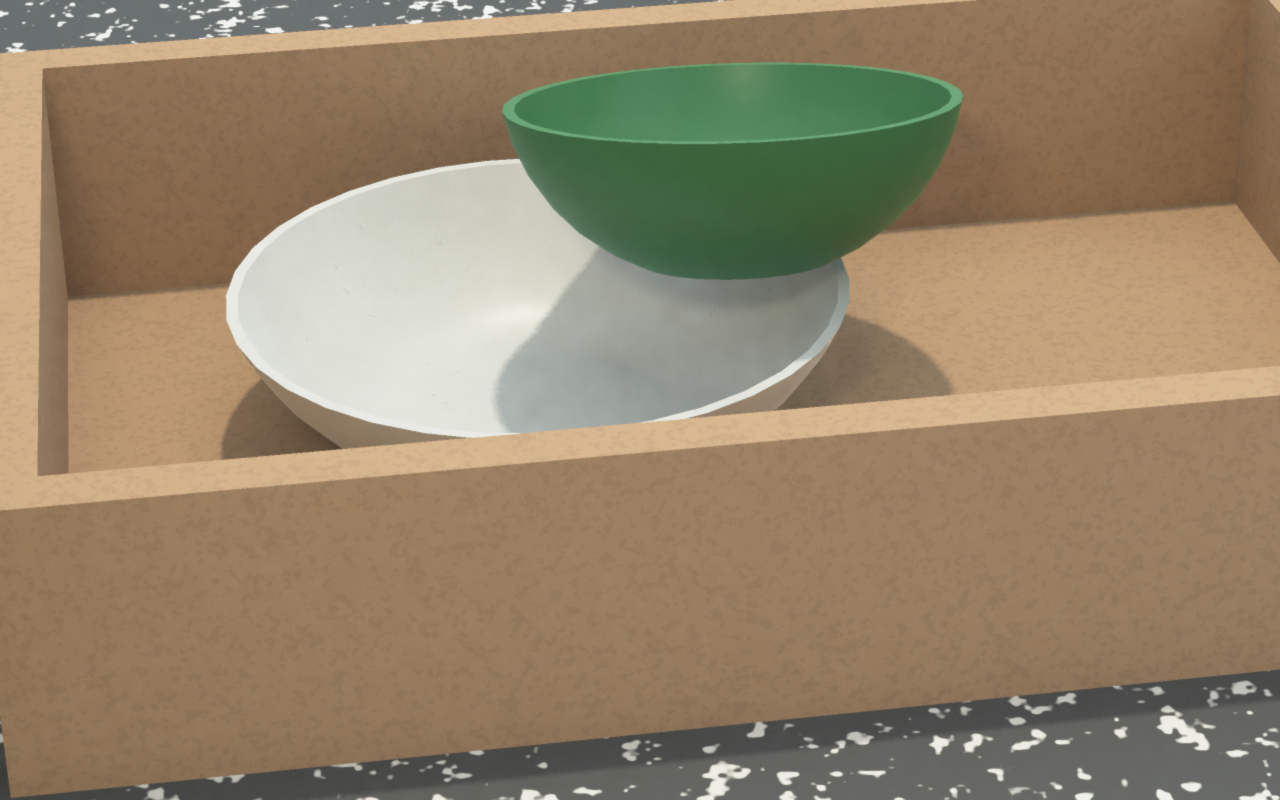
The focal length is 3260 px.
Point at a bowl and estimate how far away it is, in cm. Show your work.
Location: (505, 319)
Endpoints: (227, 321), (844, 266)
Size in the image = sqrt((844 - 227)^2 + (321 - 266)^2) = 619 px
Physical size: about 16.4 cm
Depth = focal length * physical size / size in the image = 3260 * 16.4 / 619 = 86.4 cm
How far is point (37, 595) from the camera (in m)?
0.715
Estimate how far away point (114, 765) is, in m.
0.739
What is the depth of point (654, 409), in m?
0.879
